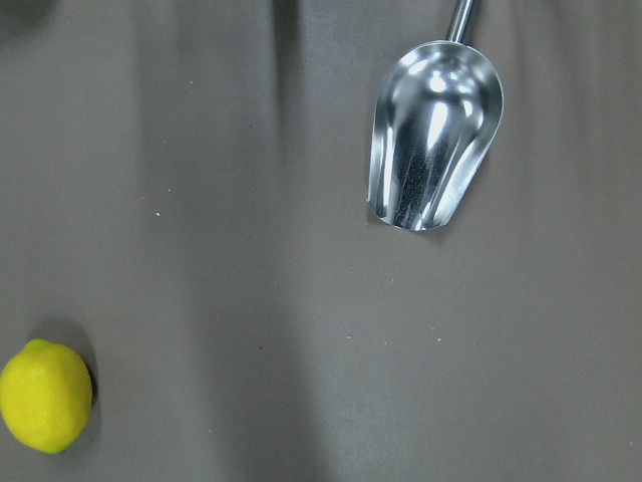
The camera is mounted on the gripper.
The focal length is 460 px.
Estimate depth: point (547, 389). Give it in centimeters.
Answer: 40.0 cm
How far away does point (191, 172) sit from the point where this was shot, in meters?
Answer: 0.409 m
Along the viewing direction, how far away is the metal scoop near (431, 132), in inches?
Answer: 14.7 in
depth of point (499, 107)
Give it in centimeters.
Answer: 36.2 cm
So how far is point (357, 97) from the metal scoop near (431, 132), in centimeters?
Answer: 7.4 cm
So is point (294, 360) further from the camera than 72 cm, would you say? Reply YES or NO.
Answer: NO
